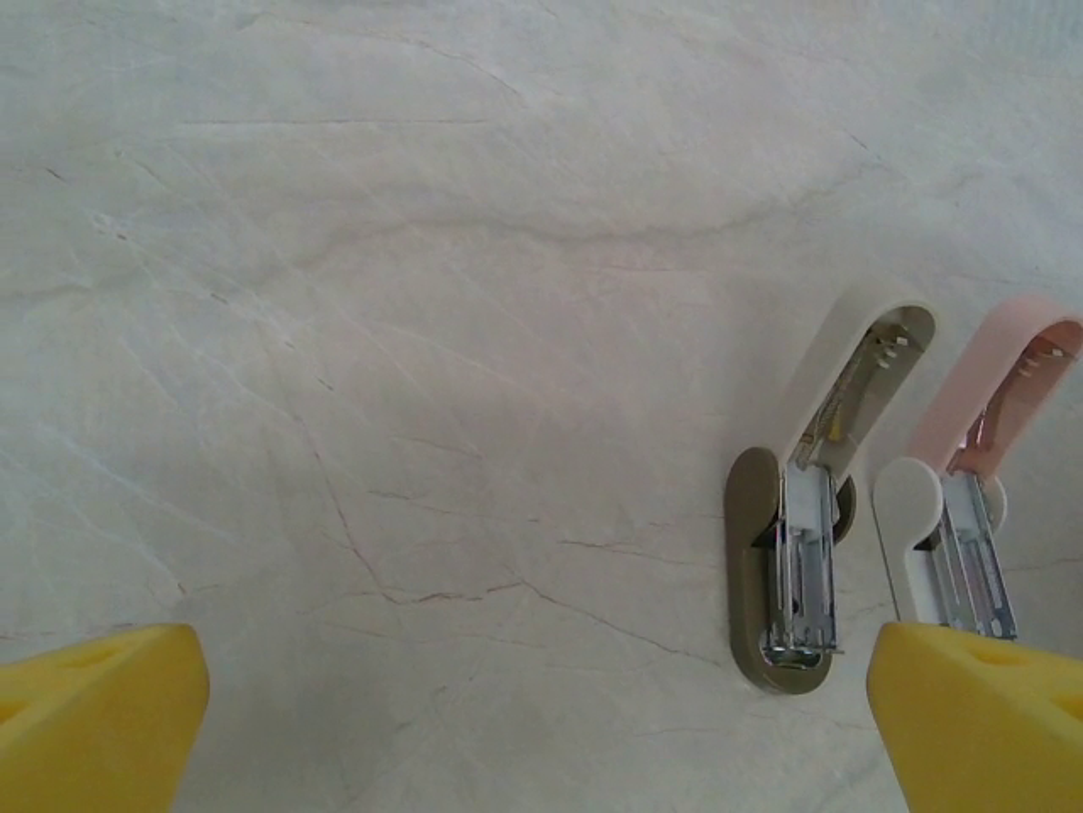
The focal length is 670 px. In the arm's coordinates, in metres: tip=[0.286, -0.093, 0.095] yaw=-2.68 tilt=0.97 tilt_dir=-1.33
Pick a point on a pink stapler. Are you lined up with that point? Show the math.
Pink stapler: at (938, 498)
Going straight down, the gripper lands at: (439, 701)
Offset right in the picture ≈ 0.139 m
Offset up in the picture ≈ 0.054 m
Picture right, in the arm's axes = (cos(yaw), sin(yaw)) = (cos(-2.68), sin(-2.68)) = (-0.895, -0.445)
Picture up, in the arm's axes = (-sin(yaw), cos(yaw)) = (0.445, -0.895)
Move = offset right × picture right + offset up × picture up = 0.139 × (-0.895, -0.445) + 0.054 × (0.445, -0.895) = (-0.100, -0.110) m
New position = tip + move = (0.286, -0.093) + (-0.100, -0.110) = (0.186, -0.203) m
Length of the move = √((-0.100)² + (-0.110)²) = 0.149 m
Lined up (within 0.02 m)? 0.149 ≥ 0.02, so no
